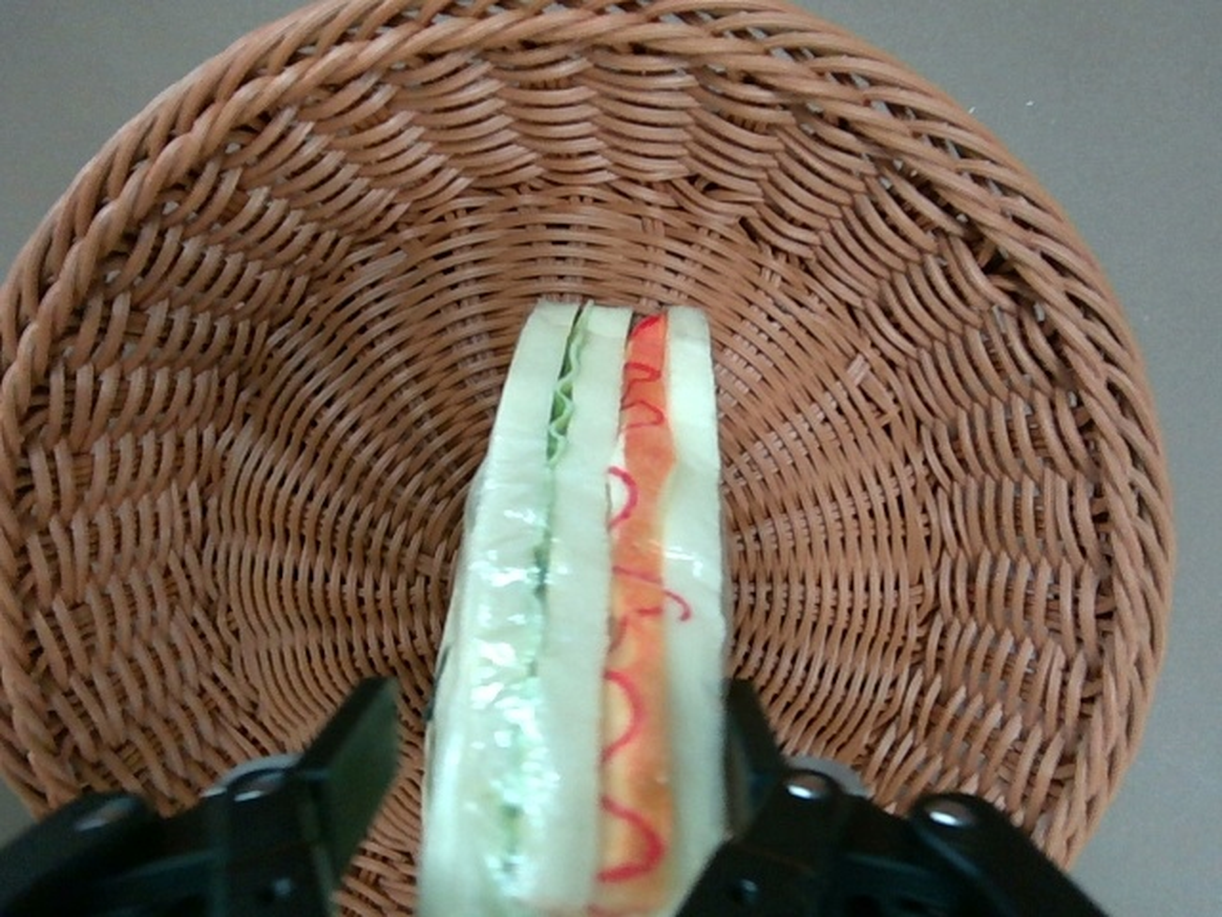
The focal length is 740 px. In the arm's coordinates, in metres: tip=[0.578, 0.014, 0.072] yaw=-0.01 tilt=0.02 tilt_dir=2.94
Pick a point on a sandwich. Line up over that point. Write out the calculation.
Sandwich: at (594, 610)
Going straight down, the gripper lands at: (561, 705)
Error right in the picture: about 0.009 m
Error up in the picture: about 0.029 m
Picture right, in the arm's axes = (cos(yaw), sin(yaw)) = (cos(-0.01), sin(-0.01)) = (1.000, -0.010)
Picture up, in the arm's axes = (-sin(yaw), cos(yaw)) = (0.010, 1.000)
Move = error right * picture right + error up * picture up = 0.009 * (1.000, -0.010) + 0.029 * (0.010, 1.000) = (0.009, 0.029) m
Goal = tip + move = (0.578, 0.014) + (0.009, 0.029) = (0.587, 0.043) m
Length of the move = sqrt(0.009^2 + 0.029^2) = 0.030 m
Lined up already (within 0.02 m)? 0.030 >= 0.02, so no
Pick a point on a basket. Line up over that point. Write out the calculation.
Basket: at (251, 478)
Going straight down, the gripper lands at: (561, 705)
Error right in the picture: about -0.094 m
Error up in the picture: about 0.042 m
Picture right, in the arm's axes = (cos(yaw), sin(yaw)) = (cos(-0.01), sin(-0.01)) = (1.000, -0.010)
Picture up, in the arm's axes = (-sin(yaw), cos(yaw)) = (0.010, 1.000)
Move = error right * picture right + error up * picture up = -0.094 * (1.000, -0.010) + 0.042 * (0.010, 1.000) = (-0.094, 0.043) m
Goal = tip + move = (0.578, 0.014) + (-0.094, 0.043) = (0.484, 0.057) m
Length of the move = sqrt((-0.094)^2 + 0.043^2) = 0.103 m
Lined up already (within 0.02 m)? 0.103 >= 0.02, so no
